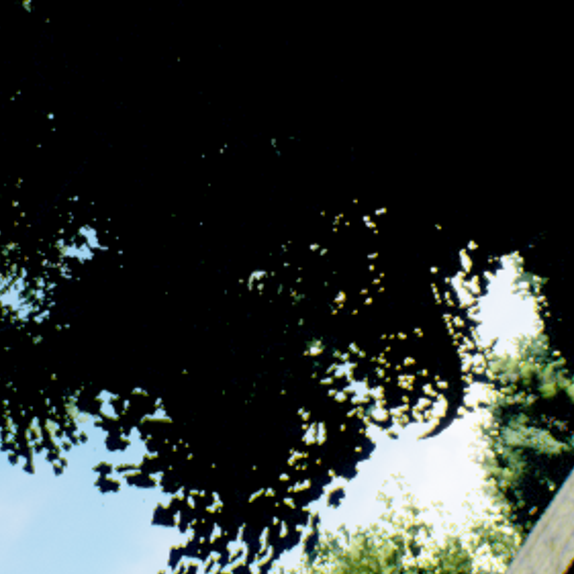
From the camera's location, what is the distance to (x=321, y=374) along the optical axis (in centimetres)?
1510

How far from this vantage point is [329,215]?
11438 millimetres

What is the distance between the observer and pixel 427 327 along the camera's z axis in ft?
43.1

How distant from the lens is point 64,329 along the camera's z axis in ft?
44.1

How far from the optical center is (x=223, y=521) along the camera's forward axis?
1433cm

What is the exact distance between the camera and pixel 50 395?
16.2 m
